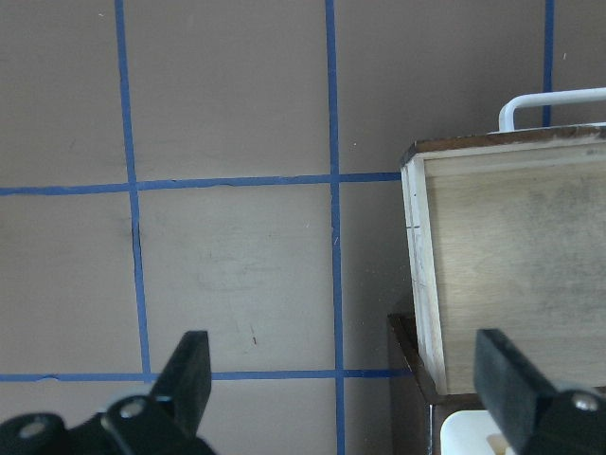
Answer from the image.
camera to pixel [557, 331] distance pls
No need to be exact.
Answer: 39 centimeters.
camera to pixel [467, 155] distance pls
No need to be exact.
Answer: 37 centimeters.
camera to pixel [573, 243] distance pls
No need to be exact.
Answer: 40 centimeters.
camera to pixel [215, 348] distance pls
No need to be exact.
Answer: 54 centimeters.
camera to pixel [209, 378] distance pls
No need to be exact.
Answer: 15 centimeters.
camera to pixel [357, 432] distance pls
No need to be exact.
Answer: 54 centimeters.
